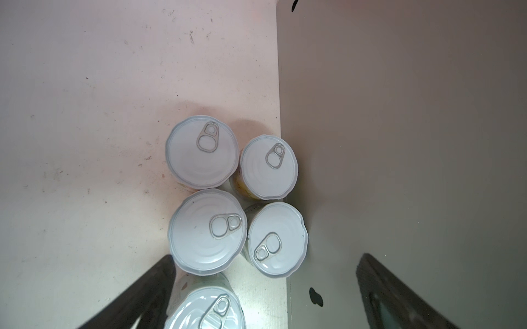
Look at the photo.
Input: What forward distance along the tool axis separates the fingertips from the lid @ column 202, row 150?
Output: Along where the gripper points, the separation between its tips and the lid @ column 202, row 150 is 11.7 cm.
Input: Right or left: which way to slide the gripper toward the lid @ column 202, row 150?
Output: For alignment with the lid @ column 202, row 150, the direction of travel is left.
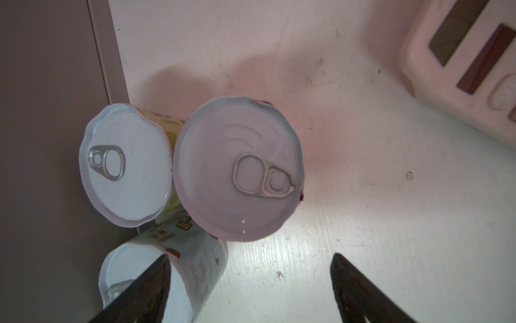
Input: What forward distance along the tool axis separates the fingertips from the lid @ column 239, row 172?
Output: Along where the gripper points, the separation between its tips and the lid @ column 239, row 172 is 2.5 cm.
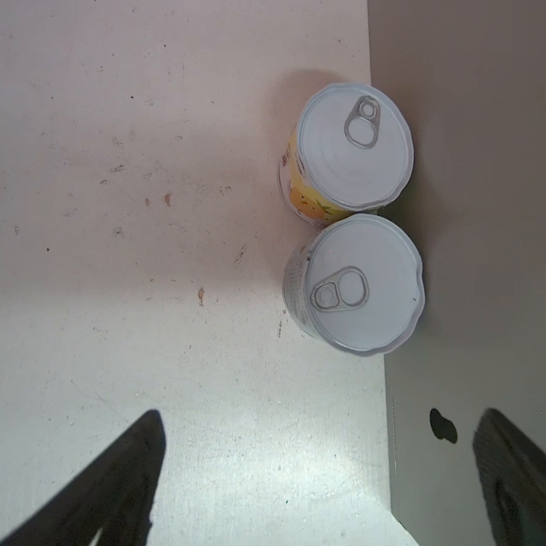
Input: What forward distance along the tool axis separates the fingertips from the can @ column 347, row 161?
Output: Along where the gripper points, the separation between its tips and the can @ column 347, row 161 is 13.8 cm.
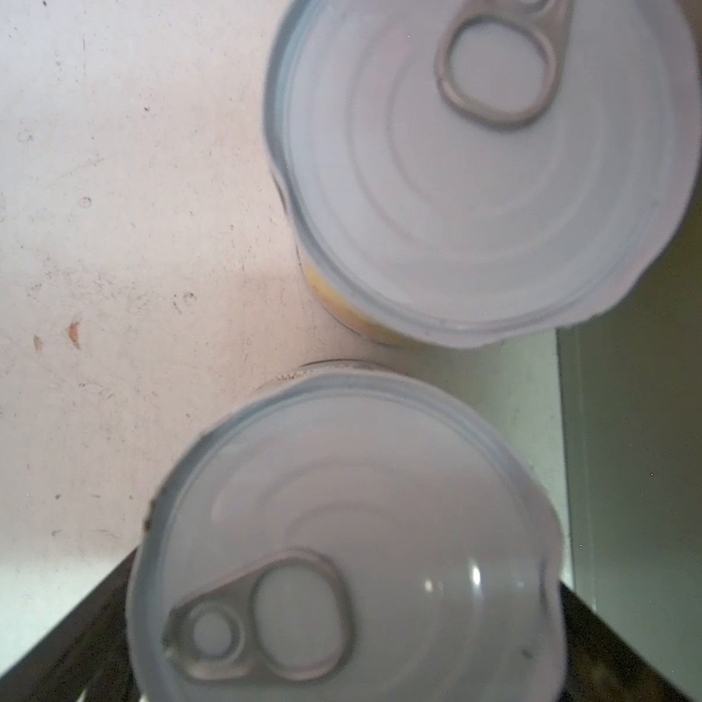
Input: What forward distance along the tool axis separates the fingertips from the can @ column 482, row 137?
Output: Along where the gripper points, the separation between its tips and the can @ column 482, row 137 is 1.4 cm.
